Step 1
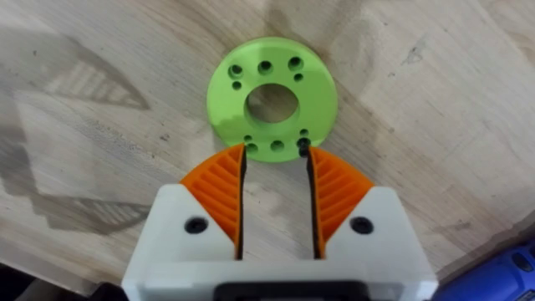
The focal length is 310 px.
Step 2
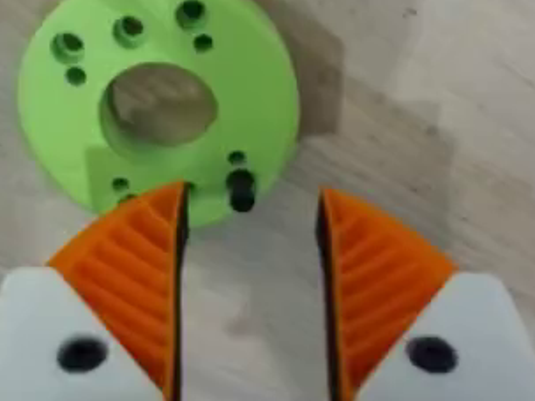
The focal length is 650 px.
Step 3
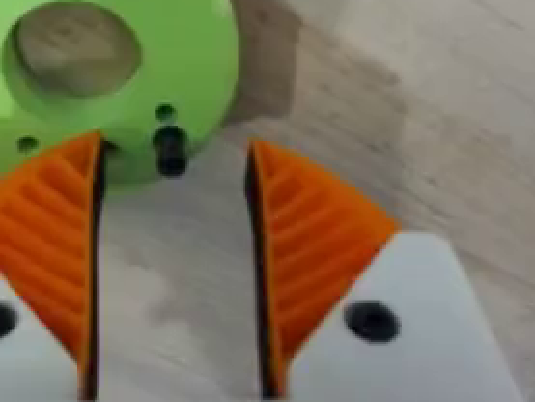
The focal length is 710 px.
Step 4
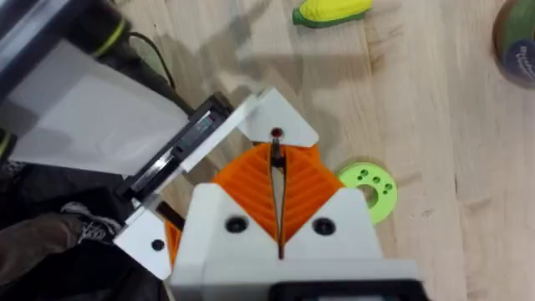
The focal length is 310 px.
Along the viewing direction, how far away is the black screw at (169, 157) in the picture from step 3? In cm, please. 19.2 cm
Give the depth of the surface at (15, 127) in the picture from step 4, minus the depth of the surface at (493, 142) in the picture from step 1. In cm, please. -12.2 cm
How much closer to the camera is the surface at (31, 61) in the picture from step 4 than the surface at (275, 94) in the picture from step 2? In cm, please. 9.9 cm
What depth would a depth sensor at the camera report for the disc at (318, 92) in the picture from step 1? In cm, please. 19.9 cm
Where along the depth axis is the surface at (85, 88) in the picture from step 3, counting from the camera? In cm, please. 20.2 cm
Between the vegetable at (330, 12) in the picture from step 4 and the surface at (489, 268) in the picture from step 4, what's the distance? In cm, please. 43.3 cm
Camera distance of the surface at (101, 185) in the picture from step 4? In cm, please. 138.1 cm
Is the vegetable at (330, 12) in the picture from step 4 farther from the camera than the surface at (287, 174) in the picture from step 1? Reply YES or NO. YES
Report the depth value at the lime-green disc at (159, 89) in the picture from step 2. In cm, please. 21.5 cm
